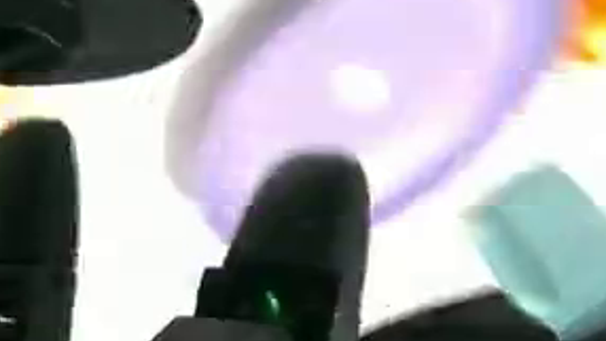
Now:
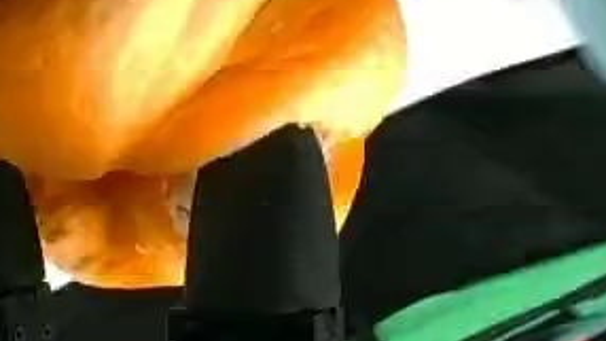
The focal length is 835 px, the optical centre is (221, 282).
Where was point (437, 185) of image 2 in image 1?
out of view
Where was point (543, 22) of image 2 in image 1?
[471, 266]
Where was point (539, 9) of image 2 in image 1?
[466, 256]
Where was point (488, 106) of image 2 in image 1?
[434, 333]
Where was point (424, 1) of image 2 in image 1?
[380, 248]
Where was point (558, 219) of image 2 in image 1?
out of view
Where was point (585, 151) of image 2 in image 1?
out of view
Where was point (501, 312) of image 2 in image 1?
out of view
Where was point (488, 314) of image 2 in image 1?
out of view
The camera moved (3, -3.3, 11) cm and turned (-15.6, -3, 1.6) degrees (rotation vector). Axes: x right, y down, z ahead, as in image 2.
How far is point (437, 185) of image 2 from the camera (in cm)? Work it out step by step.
In image 1: out of view, so can't triangulate
Depth by eye ~ 72.8 cm
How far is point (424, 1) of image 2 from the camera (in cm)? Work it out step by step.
In image 1: (380, 248)
Lens distortion: small
Corrected for the turn = (380, 248) rotated by (15.6, 3, -1.6) degrees = (431, 4)
Parallax in x = 431 - 424 = 7 px, too small to triangulate
Depth by eye ~ 40.6 cm
